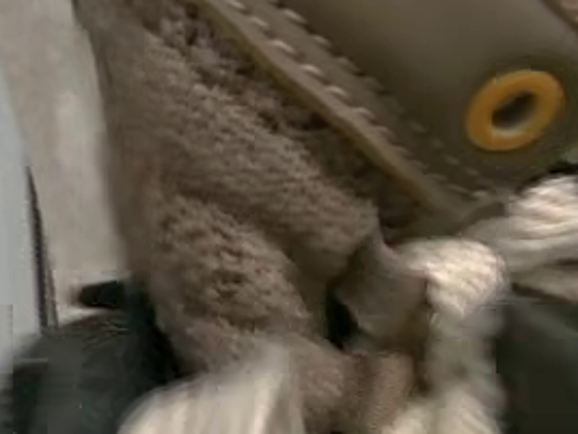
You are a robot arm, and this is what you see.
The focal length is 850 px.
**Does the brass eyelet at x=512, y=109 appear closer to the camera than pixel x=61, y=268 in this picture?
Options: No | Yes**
Yes

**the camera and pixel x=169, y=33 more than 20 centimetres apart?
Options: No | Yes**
No

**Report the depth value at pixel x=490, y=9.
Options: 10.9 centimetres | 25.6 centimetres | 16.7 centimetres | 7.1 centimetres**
7.1 centimetres

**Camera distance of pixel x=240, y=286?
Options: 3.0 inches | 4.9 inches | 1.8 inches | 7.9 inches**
3.0 inches

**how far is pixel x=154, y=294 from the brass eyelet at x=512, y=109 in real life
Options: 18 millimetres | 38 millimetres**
38 millimetres

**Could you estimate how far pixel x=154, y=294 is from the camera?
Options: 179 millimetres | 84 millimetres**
84 millimetres

